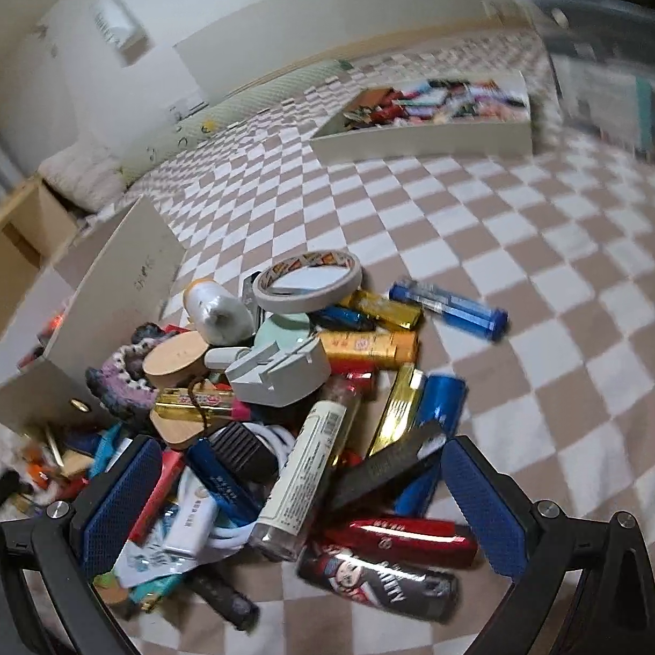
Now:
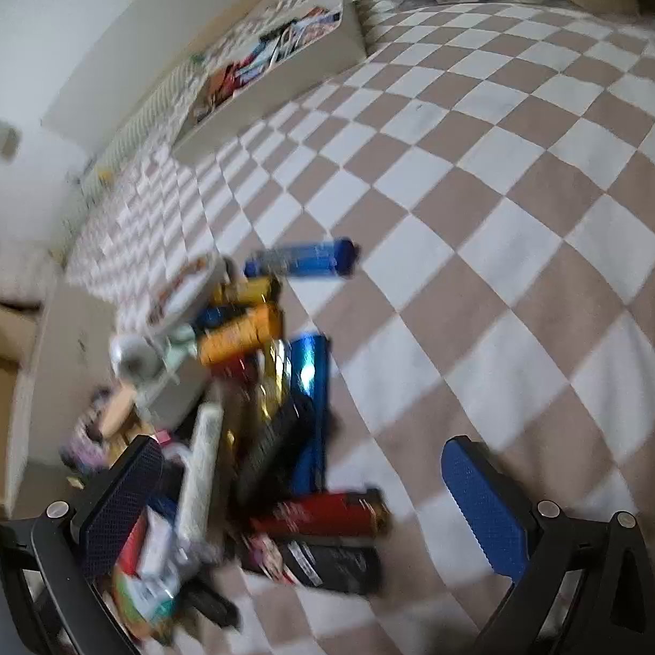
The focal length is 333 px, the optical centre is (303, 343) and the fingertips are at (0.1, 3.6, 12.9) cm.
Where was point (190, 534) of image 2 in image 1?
[283, 526]
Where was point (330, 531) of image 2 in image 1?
[427, 555]
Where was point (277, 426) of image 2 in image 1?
[417, 447]
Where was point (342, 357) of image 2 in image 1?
[476, 407]
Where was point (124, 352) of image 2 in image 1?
[220, 303]
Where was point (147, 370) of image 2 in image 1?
[232, 332]
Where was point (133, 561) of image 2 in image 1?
[143, 528]
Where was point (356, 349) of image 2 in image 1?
[490, 405]
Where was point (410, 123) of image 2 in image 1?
[567, 240]
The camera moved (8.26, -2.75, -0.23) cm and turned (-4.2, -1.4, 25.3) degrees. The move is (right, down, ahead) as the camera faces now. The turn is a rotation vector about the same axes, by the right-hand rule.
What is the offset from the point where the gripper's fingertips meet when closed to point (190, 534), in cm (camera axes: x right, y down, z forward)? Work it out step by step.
In image 1: (283, 526)
Lens distortion: too large to triangulate
Depth by eye ≈ 13.5 cm
Right of the camera ≈ -5.5 cm
Down from the camera ≈ 9.3 cm
From the fingertips = (right, down, depth) - fingertips = (-5.5, 9.3, 13.5) - (0.1, 3.6, 12.9) = (-5.6, 5.7, 0.6) cm
Between the fingers? no
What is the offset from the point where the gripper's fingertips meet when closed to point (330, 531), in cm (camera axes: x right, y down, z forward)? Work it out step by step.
In image 1: (427, 555)
Lens distortion: too large to triangulate
Depth by eye ≈ 12.9 cm
Right of the camera ≈ 1.2 cm
Down from the camera ≈ 8.3 cm
From the fingertips = (right, down, depth) - fingertips = (1.2, 8.3, 12.9) - (0.1, 3.6, 12.9) = (1.1, 4.7, 0.0) cm
Between the fingers? no
